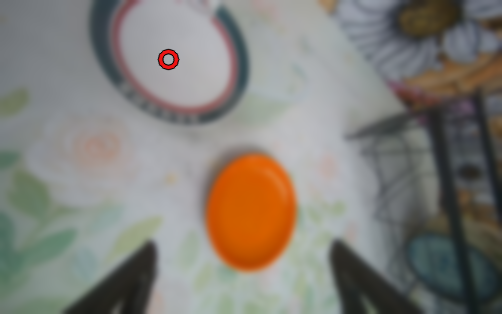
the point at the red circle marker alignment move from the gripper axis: 4 in left and 3 in up
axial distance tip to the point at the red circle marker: 7 in
